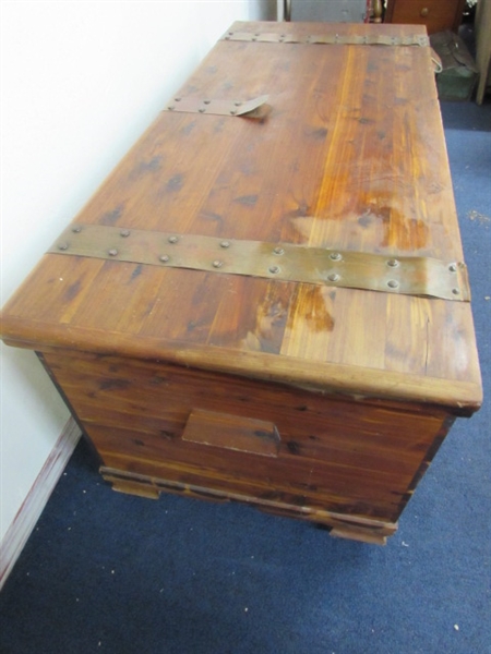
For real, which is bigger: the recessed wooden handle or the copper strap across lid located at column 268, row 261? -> the copper strap across lid
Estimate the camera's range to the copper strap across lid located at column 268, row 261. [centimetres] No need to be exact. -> 68 cm
